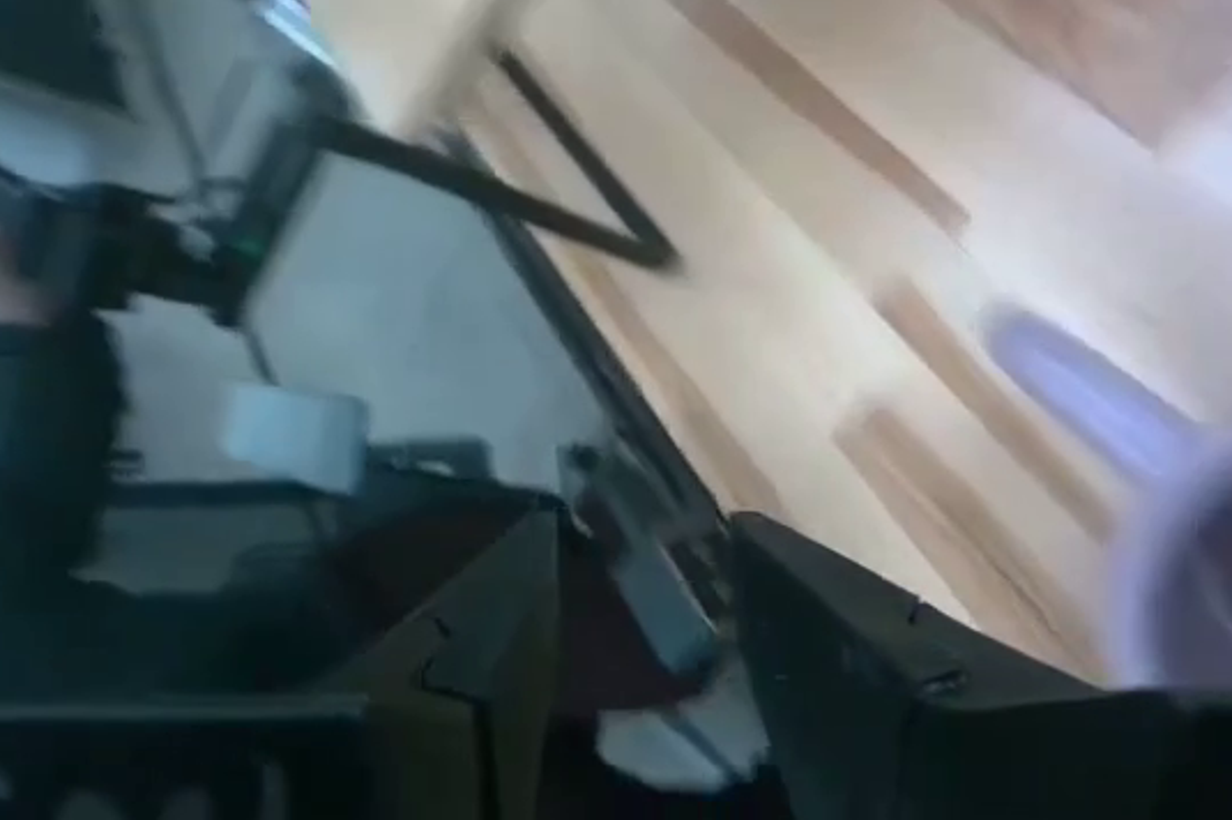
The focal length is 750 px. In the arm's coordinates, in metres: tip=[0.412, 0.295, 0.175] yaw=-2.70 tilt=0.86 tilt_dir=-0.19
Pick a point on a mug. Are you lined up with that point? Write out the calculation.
Mug: at (1191, 533)
Spot straight below the gripper: (989, 511)
Error right in the picture ≈ 0.057 m
Error up in the picture ≈ -0.001 m
Picture right, in the arm's axes = (cos(yaw), sin(yaw)) = (cos(-2.70), sin(-2.70)) = (-0.904, -0.427)
Picture up, in the arm's axes = (-sin(yaw), cos(yaw)) = (0.427, -0.904)
Move = error right * picture right + error up * picture up = 0.057 * (-0.904, -0.427) + (-0.001) * (0.427, -0.904) = (-0.052, -0.023) m
Target = tip + move = (0.412, 0.295) + (-0.052, -0.023) = (0.360, 0.272) m
Distance to move = sqrt((-0.052)^2 + (-0.023)^2) = 0.057 m
Lined up (within 0.02 m)? 0.057 >= 0.02, so no
